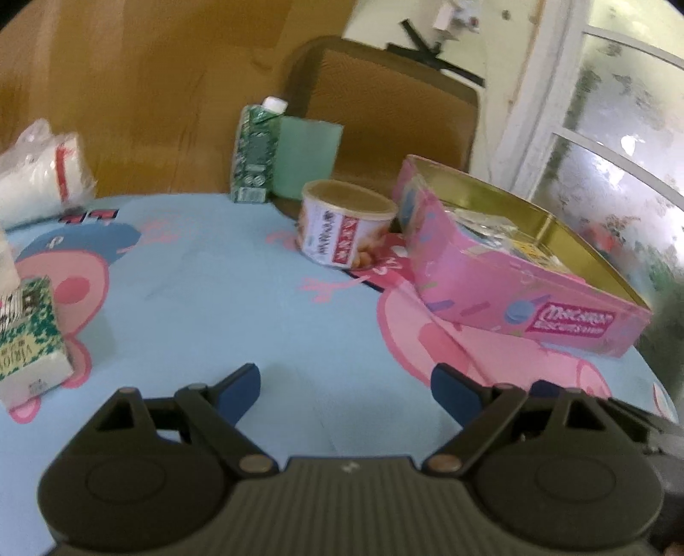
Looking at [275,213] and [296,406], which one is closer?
[296,406]

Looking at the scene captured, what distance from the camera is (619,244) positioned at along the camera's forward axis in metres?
0.421

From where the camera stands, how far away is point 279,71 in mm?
339

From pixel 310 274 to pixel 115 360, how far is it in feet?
0.521

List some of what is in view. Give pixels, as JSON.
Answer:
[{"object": "green tissue pack", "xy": [27, 337]}]

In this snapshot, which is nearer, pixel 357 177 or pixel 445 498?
pixel 445 498

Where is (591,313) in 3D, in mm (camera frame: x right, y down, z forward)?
(228, 20, 234)

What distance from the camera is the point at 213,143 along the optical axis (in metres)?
0.362

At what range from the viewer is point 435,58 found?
0.402m

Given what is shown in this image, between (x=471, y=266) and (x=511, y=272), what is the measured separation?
0.034m

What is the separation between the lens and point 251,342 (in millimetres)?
177

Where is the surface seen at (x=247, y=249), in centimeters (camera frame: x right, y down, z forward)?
(-8.6, -3.5, 25.9)

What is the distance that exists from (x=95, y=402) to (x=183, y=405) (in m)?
0.085

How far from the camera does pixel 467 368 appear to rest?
0.203 m

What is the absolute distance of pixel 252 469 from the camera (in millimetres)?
56

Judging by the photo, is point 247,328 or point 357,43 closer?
point 247,328

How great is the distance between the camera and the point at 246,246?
264 millimetres

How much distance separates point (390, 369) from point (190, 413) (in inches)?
5.12
